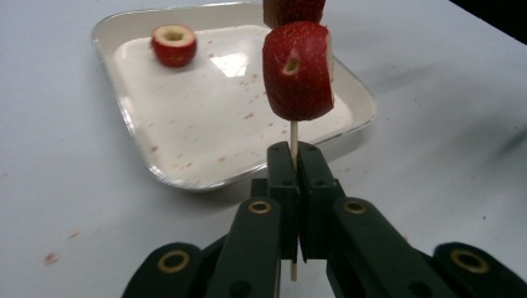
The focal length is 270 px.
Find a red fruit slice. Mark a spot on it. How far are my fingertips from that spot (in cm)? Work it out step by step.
Where the fingertips would meet: pixel (286, 167), depth ≈ 11.4 cm
Red fruit slice: pixel (297, 57), depth ≈ 7.6 cm
Ahead = object depth - fingertip depth = 7.6 - 11.4 = -3.8 cm
Right of the fingertips ≈ 0.0 cm
Down from the fingertips ≈ -3.3 cm
Total distance = √(ahead² + right² + down²) = √((-3.8)² + 0.0² + (-3.3)²) = 5.0 cm
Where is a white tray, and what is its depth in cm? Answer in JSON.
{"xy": [204, 124], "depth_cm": 15.9}
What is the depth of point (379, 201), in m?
0.155
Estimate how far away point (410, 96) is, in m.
0.226
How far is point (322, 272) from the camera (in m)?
0.120
